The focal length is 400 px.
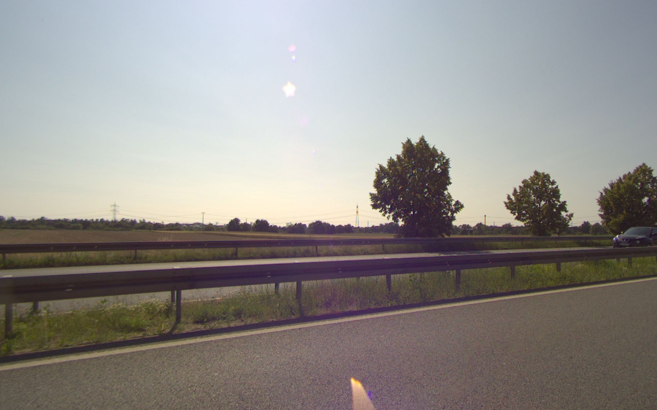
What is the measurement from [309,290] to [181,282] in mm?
2372

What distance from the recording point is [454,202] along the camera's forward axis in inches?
995

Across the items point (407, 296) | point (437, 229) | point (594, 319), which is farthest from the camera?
point (437, 229)

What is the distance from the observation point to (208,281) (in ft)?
18.8

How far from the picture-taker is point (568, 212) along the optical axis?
3499 cm

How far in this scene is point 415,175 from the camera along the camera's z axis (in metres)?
29.6

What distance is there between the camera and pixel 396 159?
89.9 feet

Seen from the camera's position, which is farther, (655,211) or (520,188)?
(655,211)

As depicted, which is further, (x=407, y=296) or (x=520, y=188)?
(x=520, y=188)

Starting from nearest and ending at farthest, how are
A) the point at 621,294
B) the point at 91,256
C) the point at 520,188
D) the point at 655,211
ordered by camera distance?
the point at 621,294, the point at 91,256, the point at 520,188, the point at 655,211

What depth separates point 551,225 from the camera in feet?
115

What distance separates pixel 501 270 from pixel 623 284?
259 centimetres

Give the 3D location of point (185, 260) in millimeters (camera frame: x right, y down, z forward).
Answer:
(-5473, 2036, 15134)

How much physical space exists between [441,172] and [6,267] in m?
23.1

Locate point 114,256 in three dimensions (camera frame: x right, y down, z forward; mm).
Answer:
(-8064, 1866, 14860)

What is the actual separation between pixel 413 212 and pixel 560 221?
51.5 ft

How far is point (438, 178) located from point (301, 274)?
69.4 ft

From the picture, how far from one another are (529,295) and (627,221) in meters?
44.7

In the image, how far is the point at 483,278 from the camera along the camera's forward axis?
9208mm

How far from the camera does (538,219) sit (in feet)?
116

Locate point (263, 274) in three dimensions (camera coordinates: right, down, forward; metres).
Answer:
(-1.01, 1.05, 6.18)

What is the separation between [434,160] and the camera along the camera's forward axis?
26.6 meters

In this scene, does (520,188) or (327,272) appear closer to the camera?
(327,272)
